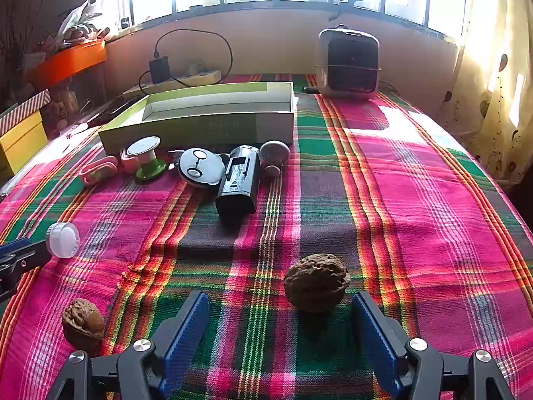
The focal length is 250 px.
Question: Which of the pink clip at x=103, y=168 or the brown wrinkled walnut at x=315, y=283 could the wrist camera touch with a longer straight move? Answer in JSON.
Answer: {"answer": "the pink clip"}

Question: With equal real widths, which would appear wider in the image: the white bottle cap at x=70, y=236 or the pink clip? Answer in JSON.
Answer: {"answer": "the white bottle cap"}

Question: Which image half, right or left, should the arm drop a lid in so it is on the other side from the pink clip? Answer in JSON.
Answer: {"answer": "right"}

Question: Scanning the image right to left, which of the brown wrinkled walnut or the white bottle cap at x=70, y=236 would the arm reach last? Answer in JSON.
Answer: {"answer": "the white bottle cap"}

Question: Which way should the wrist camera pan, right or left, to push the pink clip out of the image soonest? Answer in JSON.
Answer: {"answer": "right"}

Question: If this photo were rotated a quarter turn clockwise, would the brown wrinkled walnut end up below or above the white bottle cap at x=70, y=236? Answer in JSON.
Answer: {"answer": "below"}

